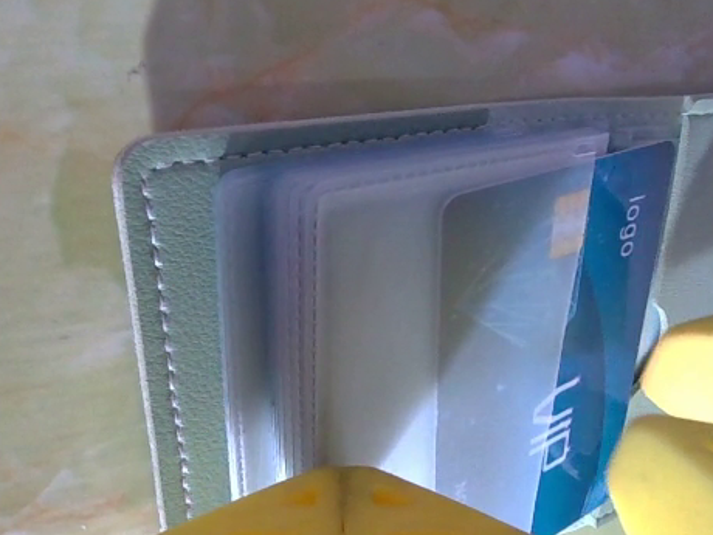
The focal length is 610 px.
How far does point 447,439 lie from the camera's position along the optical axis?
0.102 metres

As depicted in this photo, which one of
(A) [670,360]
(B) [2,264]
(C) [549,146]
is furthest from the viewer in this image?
(A) [670,360]

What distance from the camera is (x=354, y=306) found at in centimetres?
8.2

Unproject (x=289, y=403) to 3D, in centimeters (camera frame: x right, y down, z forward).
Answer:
(-0.9, 1.9, 8.5)

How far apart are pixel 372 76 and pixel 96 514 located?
78 mm

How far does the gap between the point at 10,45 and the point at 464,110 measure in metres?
0.063

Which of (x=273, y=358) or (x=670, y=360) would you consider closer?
(x=273, y=358)

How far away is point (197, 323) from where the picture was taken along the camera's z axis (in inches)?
3.13

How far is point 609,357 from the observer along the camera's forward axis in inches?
4.75

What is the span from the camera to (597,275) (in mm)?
109

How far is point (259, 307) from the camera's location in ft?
0.268

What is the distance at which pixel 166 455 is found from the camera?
0.282 feet

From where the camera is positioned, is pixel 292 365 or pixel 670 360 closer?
pixel 292 365

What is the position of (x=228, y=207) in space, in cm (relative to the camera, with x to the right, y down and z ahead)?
(-1.6, -0.7, 7.5)

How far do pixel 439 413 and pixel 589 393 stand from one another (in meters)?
0.040

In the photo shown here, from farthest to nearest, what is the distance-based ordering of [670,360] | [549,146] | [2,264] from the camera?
[670,360], [549,146], [2,264]

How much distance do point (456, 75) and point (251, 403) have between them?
59 millimetres

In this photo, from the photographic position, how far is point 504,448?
0.112 m

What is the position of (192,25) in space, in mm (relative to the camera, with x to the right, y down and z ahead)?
(-20, -30, 74)

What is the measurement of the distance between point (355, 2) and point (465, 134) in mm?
25

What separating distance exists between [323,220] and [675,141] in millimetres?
75

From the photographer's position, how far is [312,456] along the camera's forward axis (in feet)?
0.287

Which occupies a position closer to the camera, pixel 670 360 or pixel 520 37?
pixel 520 37
